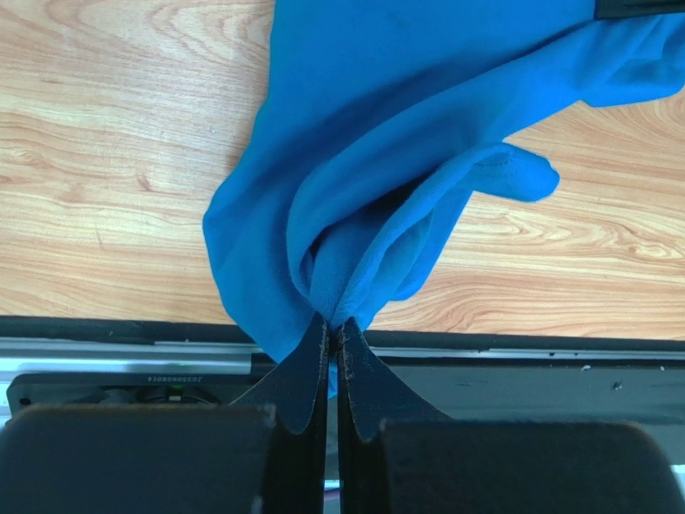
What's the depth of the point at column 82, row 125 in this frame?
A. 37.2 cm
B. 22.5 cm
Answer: B.
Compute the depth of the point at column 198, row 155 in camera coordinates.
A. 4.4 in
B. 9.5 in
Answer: B.
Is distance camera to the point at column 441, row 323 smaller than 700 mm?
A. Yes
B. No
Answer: A.
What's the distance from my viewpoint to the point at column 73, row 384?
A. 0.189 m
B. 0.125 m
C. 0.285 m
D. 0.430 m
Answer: C.
